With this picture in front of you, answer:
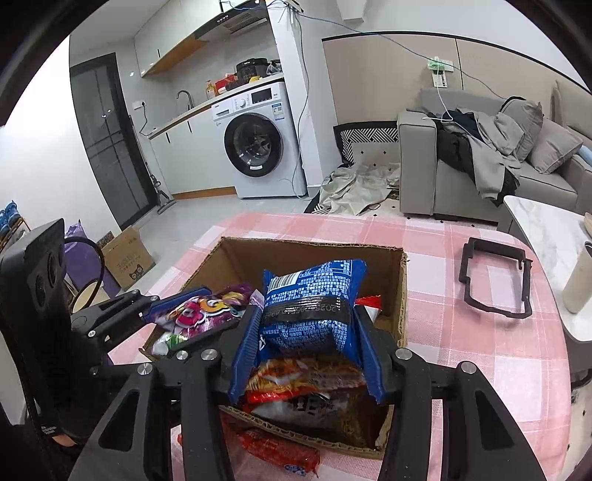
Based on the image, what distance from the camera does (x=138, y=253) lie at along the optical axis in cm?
120.1

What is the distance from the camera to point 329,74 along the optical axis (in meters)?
1.41

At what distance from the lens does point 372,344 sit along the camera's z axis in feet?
0.27

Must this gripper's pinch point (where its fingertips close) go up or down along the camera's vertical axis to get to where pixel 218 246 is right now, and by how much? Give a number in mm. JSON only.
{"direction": "up", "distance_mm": 47}

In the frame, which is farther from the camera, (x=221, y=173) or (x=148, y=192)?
(x=148, y=192)

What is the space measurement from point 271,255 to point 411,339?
17.6cm

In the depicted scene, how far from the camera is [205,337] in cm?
12.1

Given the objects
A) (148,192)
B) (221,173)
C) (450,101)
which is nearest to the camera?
(450,101)

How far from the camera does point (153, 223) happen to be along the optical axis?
6.685 ft

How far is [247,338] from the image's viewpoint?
8.8 cm

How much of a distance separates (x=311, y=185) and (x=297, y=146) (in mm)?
303

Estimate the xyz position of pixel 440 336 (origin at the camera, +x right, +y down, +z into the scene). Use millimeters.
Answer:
(147, 87, 206)

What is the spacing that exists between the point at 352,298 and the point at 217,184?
7.296 feet

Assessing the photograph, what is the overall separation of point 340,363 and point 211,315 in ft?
0.30

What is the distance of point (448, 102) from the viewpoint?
3.565ft

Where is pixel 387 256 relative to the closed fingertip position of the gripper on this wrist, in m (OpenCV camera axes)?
(0.068, -0.036, 0.054)

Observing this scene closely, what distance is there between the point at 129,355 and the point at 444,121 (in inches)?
61.77

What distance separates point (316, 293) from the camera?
0.11 meters

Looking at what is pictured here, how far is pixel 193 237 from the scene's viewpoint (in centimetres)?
153.2

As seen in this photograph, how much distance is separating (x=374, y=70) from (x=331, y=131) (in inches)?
25.67

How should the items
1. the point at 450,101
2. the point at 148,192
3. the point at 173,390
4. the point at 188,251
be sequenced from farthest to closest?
1. the point at 148,192
2. the point at 450,101
3. the point at 188,251
4. the point at 173,390

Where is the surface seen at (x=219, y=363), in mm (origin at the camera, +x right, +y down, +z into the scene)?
(-31, 39, 71)

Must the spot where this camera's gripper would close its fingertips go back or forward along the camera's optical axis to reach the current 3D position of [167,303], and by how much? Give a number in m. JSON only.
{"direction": "forward", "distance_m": 0.020}

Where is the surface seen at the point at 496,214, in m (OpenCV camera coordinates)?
(0.998, -0.221, 0.865)

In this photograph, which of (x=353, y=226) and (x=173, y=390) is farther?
(x=353, y=226)

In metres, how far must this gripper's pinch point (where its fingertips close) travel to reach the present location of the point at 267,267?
0.13

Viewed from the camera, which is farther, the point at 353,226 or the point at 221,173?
the point at 221,173
